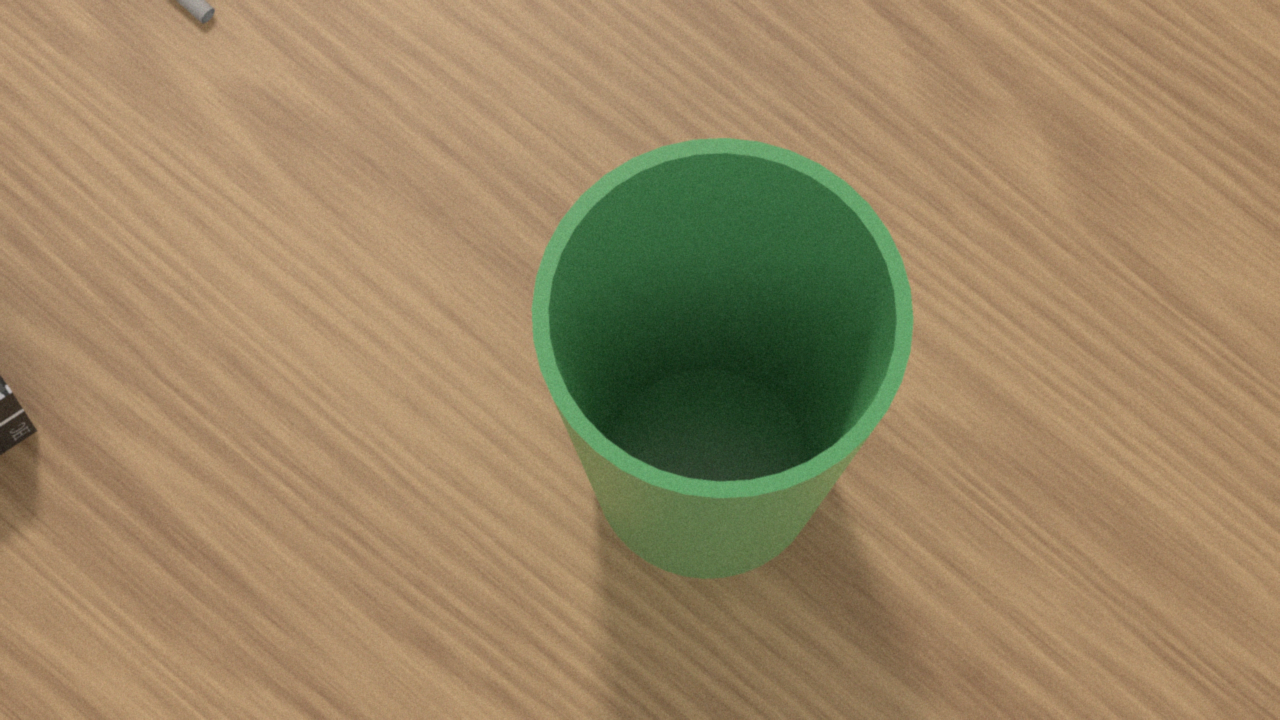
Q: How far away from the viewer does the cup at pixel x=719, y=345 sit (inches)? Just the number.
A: 23.3
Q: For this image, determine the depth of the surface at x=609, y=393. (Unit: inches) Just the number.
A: 23.0
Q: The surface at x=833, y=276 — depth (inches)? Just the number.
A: 21.3
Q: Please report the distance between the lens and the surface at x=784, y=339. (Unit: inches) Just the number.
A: 22.7
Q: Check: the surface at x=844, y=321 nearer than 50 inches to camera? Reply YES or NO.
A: YES.
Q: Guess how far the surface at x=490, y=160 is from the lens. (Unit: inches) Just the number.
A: 24.5
